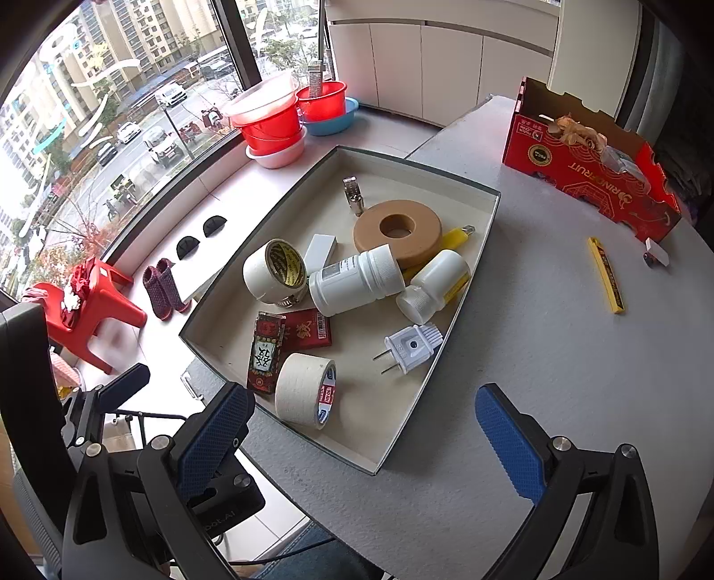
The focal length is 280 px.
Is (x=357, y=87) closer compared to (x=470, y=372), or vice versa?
(x=470, y=372)

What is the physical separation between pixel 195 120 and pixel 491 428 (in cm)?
164.5

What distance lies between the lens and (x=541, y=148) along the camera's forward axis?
10.10 inches

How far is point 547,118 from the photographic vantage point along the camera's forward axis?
1.148ft

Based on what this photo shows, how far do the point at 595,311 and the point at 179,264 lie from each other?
3.424ft

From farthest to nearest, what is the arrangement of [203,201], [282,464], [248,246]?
[203,201] > [248,246] > [282,464]

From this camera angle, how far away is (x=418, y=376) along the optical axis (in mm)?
214

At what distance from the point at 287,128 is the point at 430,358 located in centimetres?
127.4

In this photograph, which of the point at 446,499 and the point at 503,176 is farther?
the point at 503,176

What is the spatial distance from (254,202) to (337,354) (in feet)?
3.744

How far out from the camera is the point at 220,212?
1.147 m

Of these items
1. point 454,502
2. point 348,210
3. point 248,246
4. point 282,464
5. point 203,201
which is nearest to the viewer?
point 454,502

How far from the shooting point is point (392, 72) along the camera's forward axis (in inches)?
39.90

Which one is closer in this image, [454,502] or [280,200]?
[454,502]

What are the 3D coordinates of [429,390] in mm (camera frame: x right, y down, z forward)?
(56, 69, 211)

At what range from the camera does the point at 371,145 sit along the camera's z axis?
121.8 centimetres

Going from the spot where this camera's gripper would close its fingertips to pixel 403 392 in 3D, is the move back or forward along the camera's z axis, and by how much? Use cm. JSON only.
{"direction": "forward", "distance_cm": 8.1}

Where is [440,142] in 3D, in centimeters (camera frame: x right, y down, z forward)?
(12.0, -24.4, 34.8)

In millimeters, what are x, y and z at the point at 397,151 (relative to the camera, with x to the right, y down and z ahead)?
(180, -742, 1173)

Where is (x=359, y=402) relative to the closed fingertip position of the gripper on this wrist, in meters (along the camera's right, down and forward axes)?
(-0.002, 0.041, 0.081)

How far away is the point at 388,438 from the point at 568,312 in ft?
0.695

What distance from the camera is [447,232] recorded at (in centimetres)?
27.0

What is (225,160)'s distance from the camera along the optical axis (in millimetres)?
1196

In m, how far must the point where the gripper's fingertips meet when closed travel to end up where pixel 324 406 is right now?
0.088

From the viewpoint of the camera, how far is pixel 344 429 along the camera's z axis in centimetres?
20.3

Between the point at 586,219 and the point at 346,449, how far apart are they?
39.6 centimetres

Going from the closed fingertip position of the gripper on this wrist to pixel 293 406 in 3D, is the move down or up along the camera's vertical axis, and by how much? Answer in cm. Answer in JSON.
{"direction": "down", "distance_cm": 2.9}
